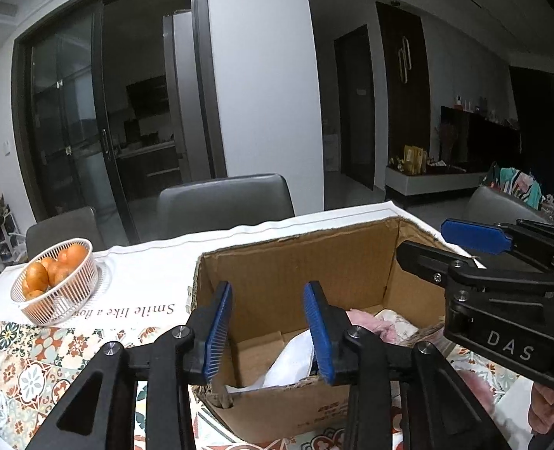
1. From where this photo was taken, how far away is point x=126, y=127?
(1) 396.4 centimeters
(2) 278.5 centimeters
(2) 278.5 centimeters
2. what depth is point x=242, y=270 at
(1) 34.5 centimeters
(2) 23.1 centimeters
(2) 23.1 centimeters
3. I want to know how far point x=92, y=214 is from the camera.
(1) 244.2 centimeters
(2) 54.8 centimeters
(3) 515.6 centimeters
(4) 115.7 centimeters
(2) 54.8 centimeters
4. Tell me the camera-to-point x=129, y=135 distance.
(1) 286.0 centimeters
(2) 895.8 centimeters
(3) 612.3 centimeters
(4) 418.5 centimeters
(1) 286.0 centimeters
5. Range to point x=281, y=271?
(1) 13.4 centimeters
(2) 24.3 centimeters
(2) 24.3 centimeters
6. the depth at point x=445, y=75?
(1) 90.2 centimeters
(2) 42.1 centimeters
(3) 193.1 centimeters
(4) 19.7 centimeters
(3) 193.1 centimeters
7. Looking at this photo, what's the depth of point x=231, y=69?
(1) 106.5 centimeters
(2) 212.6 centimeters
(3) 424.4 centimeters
(1) 106.5 centimeters
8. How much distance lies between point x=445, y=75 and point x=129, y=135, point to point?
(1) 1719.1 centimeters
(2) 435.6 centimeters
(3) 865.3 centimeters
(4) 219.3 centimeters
(2) 435.6 centimeters
